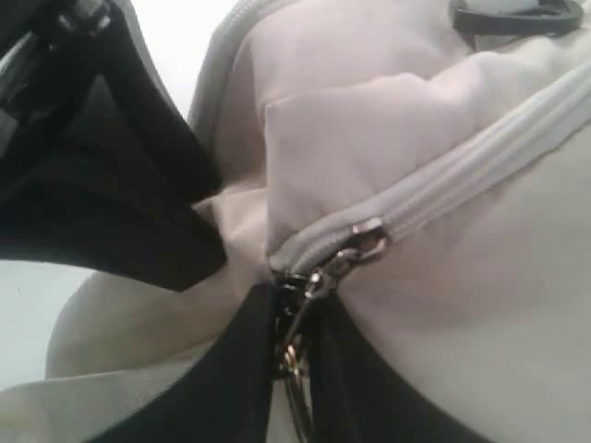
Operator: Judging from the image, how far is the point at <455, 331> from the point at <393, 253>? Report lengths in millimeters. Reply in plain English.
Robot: From the point at <455, 331> to the point at <393, 253> it is 27 mm.
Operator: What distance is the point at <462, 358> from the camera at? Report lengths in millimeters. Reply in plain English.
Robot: The estimated depth of the point at <462, 358> from the camera is 124 mm.
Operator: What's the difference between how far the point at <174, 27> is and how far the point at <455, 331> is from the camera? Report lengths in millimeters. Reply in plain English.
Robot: The extra depth of the point at <174, 27> over the point at <455, 331> is 247 mm.
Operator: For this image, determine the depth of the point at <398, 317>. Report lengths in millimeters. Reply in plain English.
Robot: As far as I can tell, the point at <398, 317> is 127 mm from the camera.
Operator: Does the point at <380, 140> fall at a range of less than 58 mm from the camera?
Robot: no
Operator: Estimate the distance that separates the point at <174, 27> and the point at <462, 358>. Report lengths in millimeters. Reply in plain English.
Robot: The point at <174, 27> and the point at <462, 358> sit about 342 mm from each other.
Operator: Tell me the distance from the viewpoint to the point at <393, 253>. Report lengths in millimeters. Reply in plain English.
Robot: The point at <393, 253> is at a depth of 126 mm.
